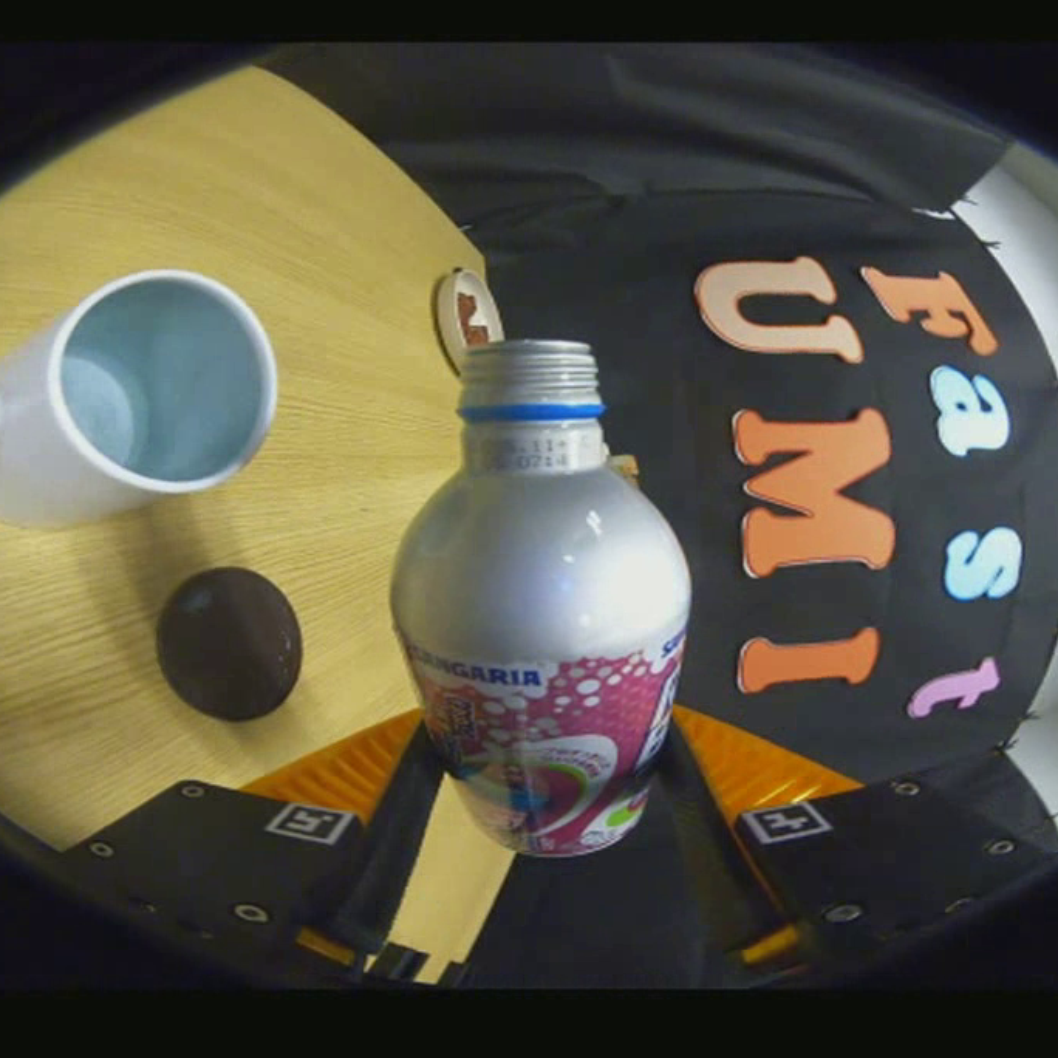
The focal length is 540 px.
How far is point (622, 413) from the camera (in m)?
0.87
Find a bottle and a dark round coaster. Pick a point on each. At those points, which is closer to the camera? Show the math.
Bottle: at (542, 568), depth ≈ 8.7 cm
Dark round coaster: at (225, 638), depth ≈ 23.6 cm
Comparison: 8.7 < 23.6
Answer: bottle
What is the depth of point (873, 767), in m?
0.82
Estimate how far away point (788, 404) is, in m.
0.80
